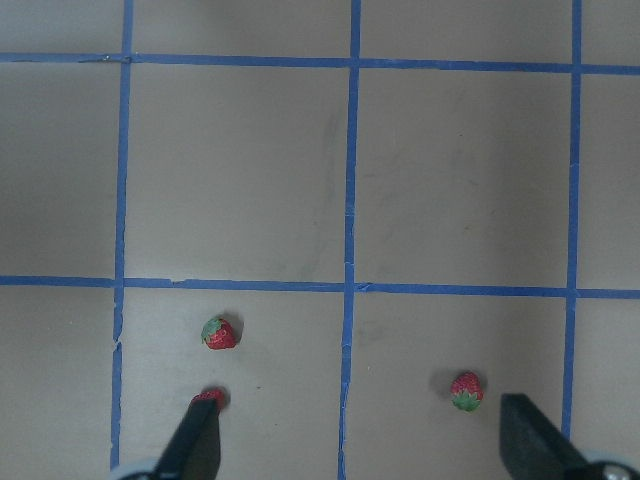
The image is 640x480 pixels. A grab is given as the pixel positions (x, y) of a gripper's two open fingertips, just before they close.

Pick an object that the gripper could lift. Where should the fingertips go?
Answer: [[443, 406], [484, 370]]

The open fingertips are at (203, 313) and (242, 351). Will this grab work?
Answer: Yes

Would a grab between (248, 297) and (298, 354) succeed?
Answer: No

